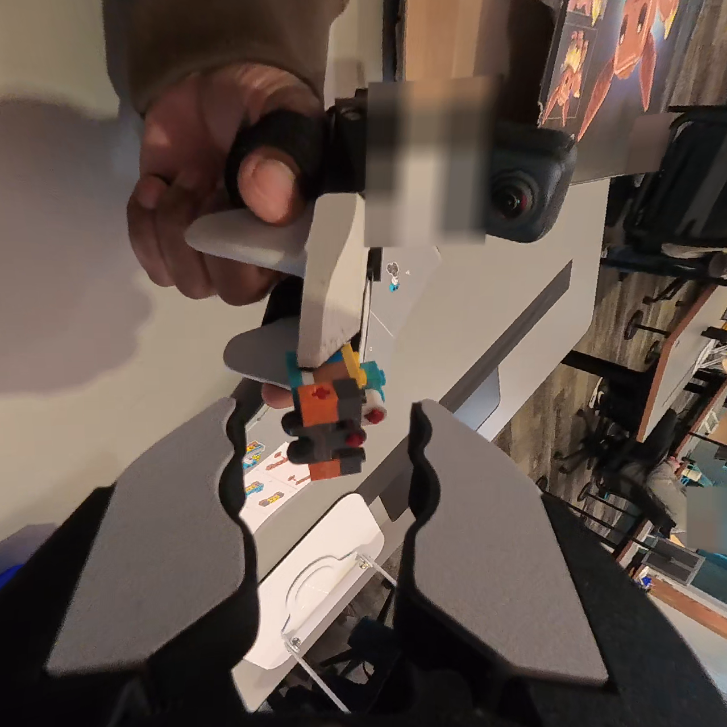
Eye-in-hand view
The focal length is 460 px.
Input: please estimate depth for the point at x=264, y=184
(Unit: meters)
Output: 0.148 meters
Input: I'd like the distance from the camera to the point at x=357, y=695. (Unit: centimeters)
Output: 163.9 centimeters
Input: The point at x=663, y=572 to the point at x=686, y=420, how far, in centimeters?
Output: 167.2 centimeters
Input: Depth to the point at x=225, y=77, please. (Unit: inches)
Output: 7.8 inches
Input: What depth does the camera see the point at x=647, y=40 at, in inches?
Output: 18.7 inches
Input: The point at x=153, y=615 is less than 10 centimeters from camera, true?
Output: yep
